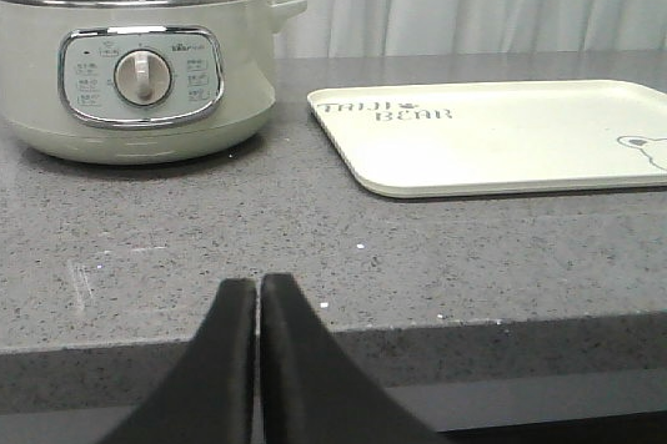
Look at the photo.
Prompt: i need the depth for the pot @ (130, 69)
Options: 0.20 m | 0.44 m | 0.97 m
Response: 0.44 m

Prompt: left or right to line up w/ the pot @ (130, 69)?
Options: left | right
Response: left

